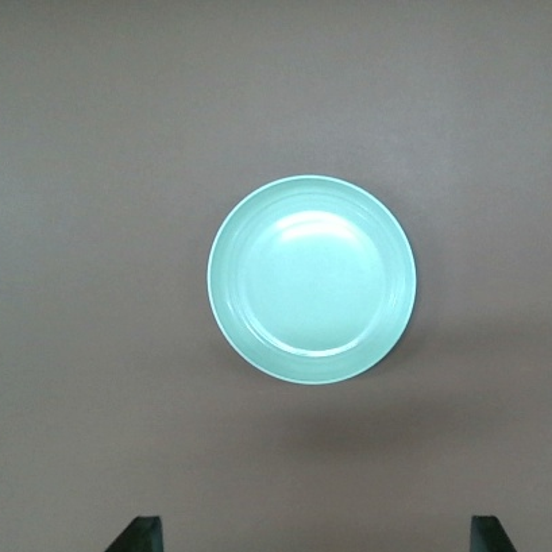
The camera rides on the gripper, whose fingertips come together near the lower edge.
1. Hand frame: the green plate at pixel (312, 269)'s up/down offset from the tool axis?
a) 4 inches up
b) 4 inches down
a
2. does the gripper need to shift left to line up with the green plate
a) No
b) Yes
b
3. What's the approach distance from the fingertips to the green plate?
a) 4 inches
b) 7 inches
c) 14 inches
c
